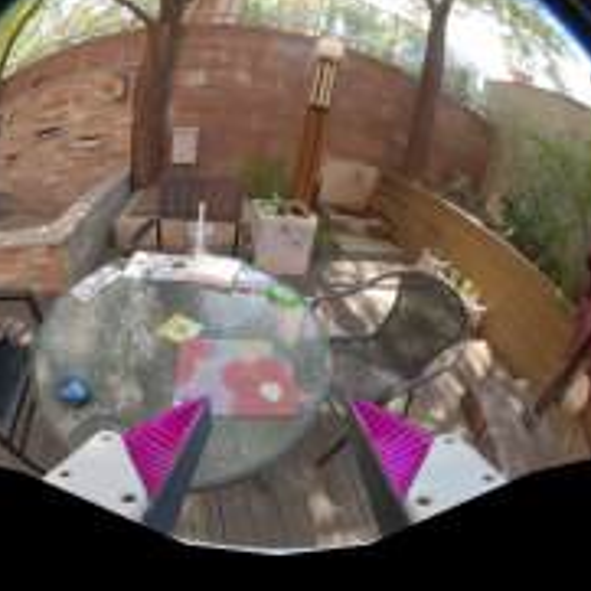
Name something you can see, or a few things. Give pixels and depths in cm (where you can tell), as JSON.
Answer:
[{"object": "round glass table", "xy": [109, 357]}, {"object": "brick wall", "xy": [223, 96], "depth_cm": 273.0}, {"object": "white planter", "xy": [282, 236], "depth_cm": 209.1}, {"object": "wooden bench", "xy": [517, 298], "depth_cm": 182.6}]

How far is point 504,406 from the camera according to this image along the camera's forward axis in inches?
52.98

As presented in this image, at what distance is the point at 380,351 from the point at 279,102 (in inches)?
125.30

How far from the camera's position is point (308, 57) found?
8.579 ft

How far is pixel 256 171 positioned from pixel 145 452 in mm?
3413

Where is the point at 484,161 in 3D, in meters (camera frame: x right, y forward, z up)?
(3.638, 4.034, 2.513)

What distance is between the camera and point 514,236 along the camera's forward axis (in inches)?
87.46

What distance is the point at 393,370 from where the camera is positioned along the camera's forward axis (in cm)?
117.6

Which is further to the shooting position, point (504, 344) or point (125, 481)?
point (504, 344)

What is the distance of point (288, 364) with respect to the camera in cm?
65.0

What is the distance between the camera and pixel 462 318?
0.98m

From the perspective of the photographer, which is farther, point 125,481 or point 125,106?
point 125,106

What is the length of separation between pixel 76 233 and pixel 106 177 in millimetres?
1621

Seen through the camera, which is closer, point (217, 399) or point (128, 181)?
point (217, 399)

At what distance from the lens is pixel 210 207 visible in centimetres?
145.8

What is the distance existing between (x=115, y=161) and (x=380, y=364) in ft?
11.28

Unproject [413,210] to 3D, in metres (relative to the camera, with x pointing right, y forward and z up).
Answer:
(1.406, 3.090, 1.002)

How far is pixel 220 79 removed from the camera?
2577 millimetres
